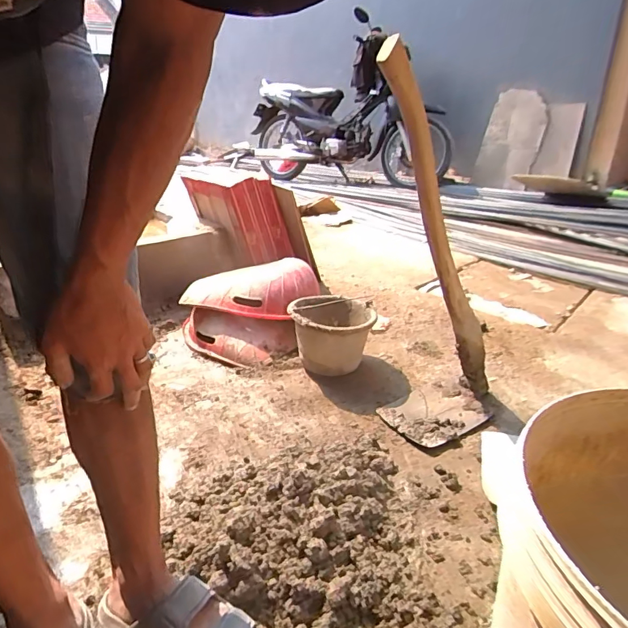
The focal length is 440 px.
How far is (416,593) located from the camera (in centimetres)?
63.0

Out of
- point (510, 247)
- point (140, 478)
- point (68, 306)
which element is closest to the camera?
point (68, 306)

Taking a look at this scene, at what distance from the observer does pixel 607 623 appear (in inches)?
9.99

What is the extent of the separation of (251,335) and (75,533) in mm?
614

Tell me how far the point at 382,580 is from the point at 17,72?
0.732m

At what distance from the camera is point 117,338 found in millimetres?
446

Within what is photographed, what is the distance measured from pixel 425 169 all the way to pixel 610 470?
1.651 feet

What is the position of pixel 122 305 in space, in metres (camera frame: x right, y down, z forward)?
(-0.195, -0.008, 0.452)

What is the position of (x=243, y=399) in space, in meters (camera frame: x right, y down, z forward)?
(-0.168, 0.204, 1.056)

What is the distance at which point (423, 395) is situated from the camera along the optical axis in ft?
3.457

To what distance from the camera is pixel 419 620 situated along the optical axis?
23.65 inches

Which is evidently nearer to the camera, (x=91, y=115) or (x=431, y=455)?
(x=91, y=115)

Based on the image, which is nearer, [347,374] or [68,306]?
[68,306]

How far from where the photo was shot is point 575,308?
155.7 cm

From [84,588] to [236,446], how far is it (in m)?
0.347

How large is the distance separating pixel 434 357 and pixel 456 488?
45.2 cm

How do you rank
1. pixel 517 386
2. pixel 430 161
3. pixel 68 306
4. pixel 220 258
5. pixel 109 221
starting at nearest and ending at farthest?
pixel 109 221
pixel 68 306
pixel 430 161
pixel 517 386
pixel 220 258

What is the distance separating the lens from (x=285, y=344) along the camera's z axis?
123.5 cm

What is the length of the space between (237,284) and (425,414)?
0.615m

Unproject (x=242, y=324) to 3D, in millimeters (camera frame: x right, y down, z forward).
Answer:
(-200, 29, 1238)

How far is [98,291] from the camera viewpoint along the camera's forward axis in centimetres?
42.8

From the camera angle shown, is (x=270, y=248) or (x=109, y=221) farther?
(x=270, y=248)

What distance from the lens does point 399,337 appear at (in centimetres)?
130.5
